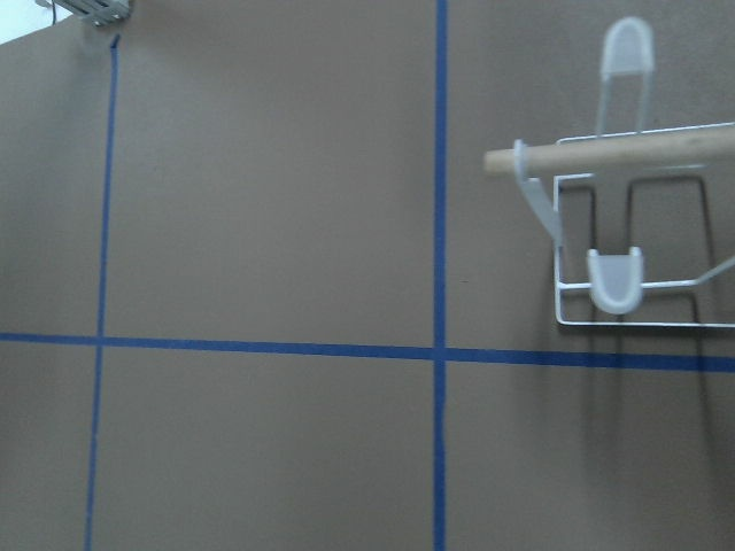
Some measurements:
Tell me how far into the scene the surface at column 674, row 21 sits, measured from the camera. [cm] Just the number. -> 36.5
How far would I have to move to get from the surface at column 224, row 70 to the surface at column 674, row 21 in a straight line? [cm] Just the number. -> 40.3
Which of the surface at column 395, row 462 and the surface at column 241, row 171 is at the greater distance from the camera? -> surface at column 241, row 171
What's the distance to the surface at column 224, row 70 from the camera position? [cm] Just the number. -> 54.4
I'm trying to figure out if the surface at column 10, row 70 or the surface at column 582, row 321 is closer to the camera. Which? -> surface at column 582, row 321
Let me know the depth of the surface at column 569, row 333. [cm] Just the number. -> 37.6
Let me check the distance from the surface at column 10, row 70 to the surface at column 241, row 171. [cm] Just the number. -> 44.4
